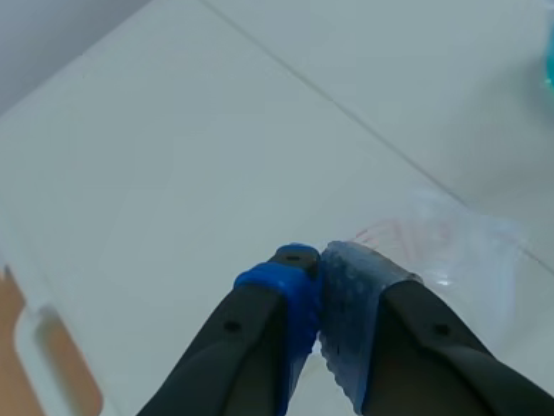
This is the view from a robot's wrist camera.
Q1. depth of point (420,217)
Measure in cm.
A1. 34.8 cm.

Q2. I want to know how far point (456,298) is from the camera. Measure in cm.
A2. 31.6 cm.

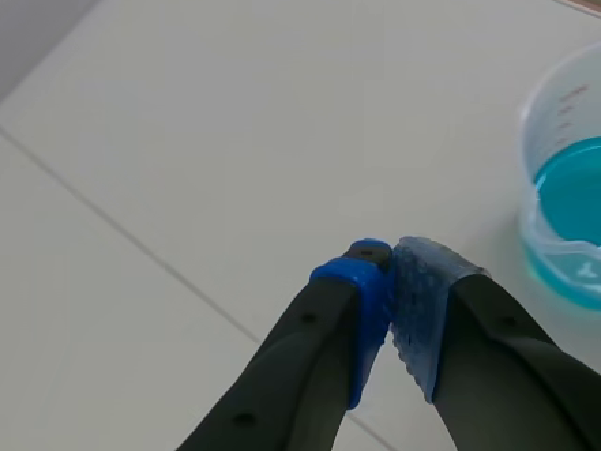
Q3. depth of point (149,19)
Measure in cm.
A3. 37.9 cm.

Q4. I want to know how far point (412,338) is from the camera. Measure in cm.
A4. 11.9 cm.

